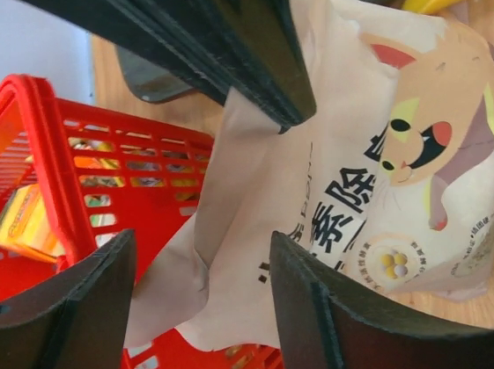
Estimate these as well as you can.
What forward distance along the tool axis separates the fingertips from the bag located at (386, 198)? 6.3 centimeters
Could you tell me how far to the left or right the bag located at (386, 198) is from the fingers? right: 10.9 centimeters
